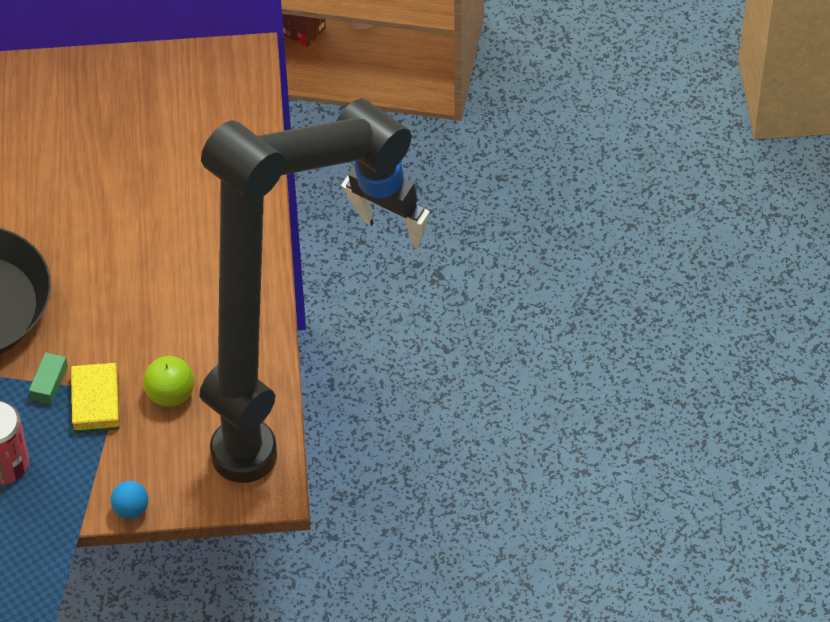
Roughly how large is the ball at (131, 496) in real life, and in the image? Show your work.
Physical span ≈ 5.1 cm
Opposite edges: (116, 513), (142, 486)
Span in the image = sqrt((142 - 116)^2 + (513 - 486)^2) = 37 px
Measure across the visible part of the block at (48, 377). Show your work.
Physical span ≈ 7.4 cm
Opposite edges: (38, 401), (58, 355)
Span in the image = sqrt((58 - 38)^2 + (401 - 355)^2) = 50 px
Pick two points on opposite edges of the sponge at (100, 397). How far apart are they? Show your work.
Physical span ≈ 6.5 cm
Opposite edges: (72, 398), (117, 397)
Span in the image = sqrt((117 - 72)^2 + (398 - 397)^2) = 45 px
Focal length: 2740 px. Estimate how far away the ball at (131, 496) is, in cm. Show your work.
Distance from the camera = focal length * physical span / span in the image = 2740 * 5.1 / 37 = 377.7 cm
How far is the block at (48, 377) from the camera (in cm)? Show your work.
Distance from the camera = focal length * physical span / span in the image = 2740 * 7.4 / 50 = 405.5 cm
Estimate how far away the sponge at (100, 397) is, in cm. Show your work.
Distance from the camera = focal length * physical span / span in the image = 2740 * 6.5 / 45 = 395.8 cm
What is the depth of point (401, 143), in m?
3.573
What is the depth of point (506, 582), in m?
4.686
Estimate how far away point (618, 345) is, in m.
4.975
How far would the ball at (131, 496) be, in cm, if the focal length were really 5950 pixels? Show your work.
Distance from the camera = focal length * physical span / span in the image = 5950 * 5.1 / 37 = 820.1 cm
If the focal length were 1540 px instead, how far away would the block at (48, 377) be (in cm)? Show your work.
Distance from the camera = focal length * physical span / span in the image = 1540 * 7.4 / 50 = 227.9 cm
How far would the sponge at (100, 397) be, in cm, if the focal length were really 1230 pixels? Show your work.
Distance from the camera = focal length * physical span / span in the image = 1230 * 6.5 / 45 = 177.7 cm
